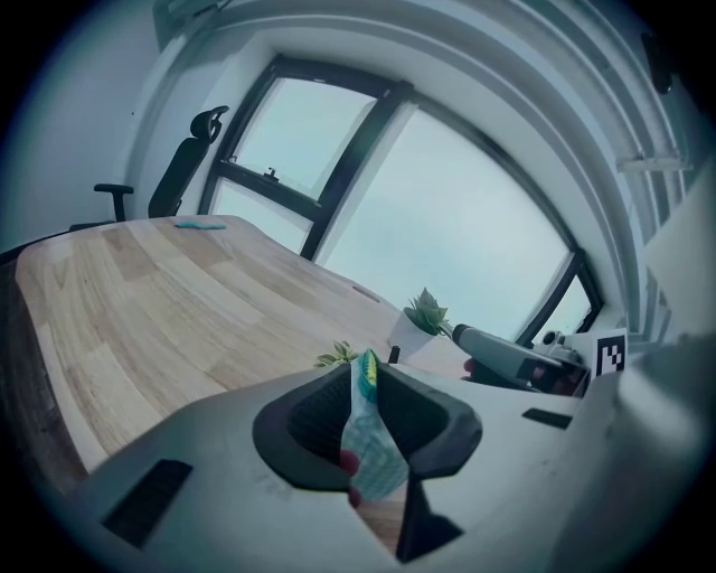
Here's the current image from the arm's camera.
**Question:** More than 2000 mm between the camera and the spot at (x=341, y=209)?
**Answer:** No.

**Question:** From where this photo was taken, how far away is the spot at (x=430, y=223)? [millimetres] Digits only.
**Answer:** 885

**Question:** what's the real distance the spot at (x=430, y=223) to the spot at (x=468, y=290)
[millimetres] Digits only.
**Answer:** 496

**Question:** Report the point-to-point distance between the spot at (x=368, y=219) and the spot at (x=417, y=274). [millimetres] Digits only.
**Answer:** 434

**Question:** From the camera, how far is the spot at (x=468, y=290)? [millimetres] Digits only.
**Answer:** 980

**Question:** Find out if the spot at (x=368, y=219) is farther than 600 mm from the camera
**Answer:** Yes.

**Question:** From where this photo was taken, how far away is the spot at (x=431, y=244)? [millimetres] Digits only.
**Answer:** 922

